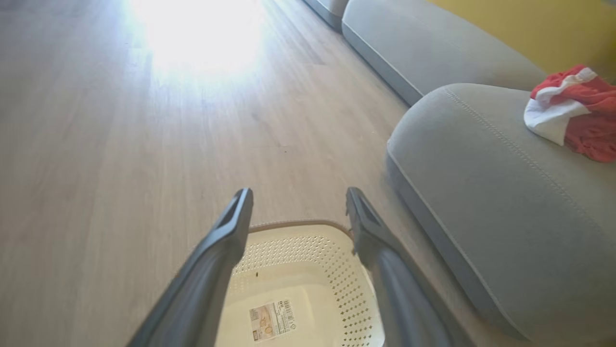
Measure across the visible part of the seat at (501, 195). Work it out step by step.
Actual span ≈ 53.9 cm
Opposite edges: (501, 87), (501, 326)
Apparent span = 326 - 87 = 239 px
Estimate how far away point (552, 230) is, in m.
0.38
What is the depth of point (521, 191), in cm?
41.9
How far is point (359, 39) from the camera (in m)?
1.41
